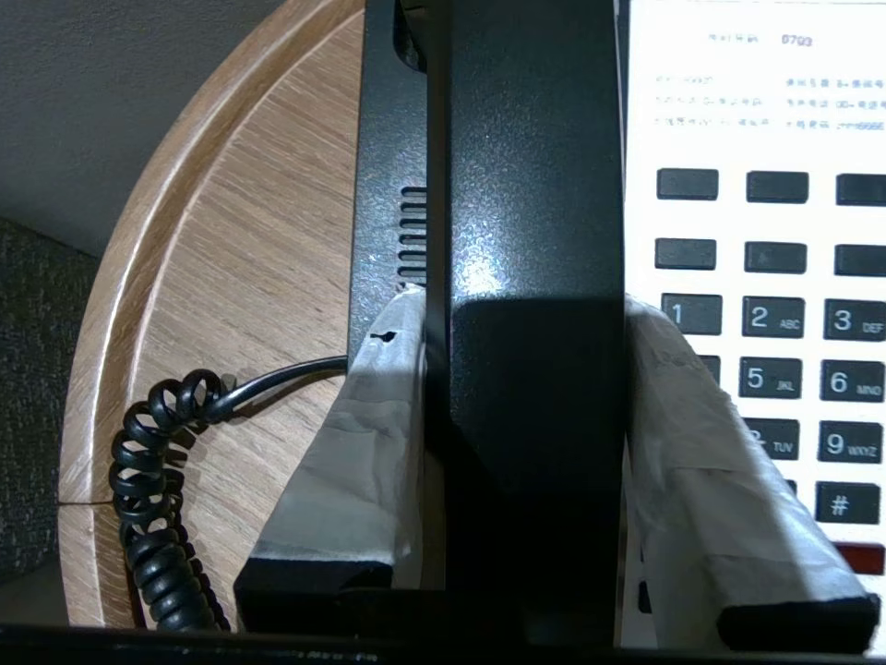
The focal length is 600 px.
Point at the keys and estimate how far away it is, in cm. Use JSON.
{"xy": [772, 318], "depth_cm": 14.6}
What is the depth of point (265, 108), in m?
0.206
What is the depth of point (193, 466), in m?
0.194
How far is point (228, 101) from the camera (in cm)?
20.6
